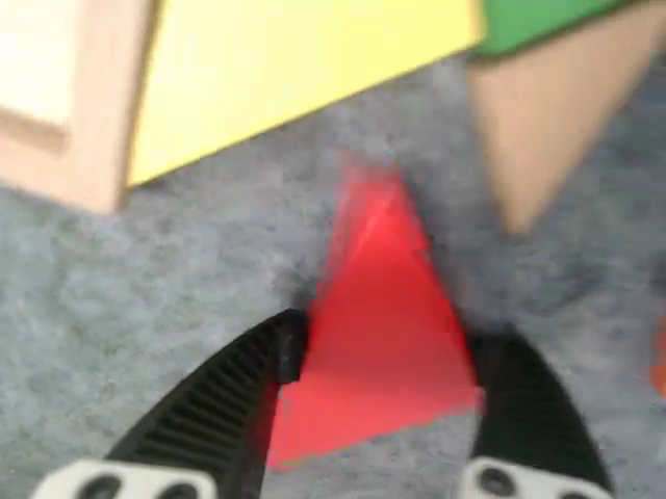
Q: The big yellow triangle at pixel x=303, y=73: less than 4 cm from camera?
A: no
Q: For this image, determine the depth of the red triangle at pixel x=380, y=344. Give it in centimetres. Digits only.
A: 10.6
Q: What is the direct line distance between the big yellow triangle at pixel x=303, y=73 and the red triangle at pixel x=380, y=344, in centimetres? Digits only.
A: 6.0
